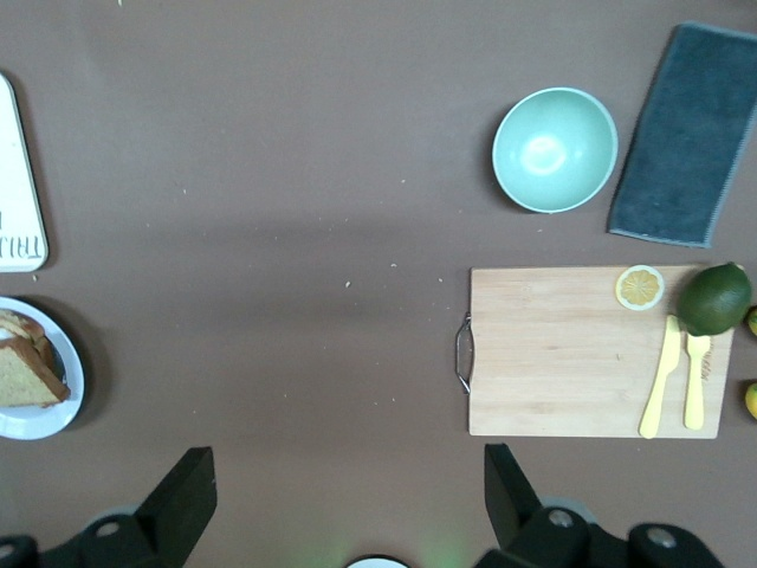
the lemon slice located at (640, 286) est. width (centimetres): 6
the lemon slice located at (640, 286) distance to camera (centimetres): 57
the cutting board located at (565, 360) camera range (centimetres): 60
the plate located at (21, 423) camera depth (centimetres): 68
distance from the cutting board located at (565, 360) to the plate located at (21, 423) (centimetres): 79
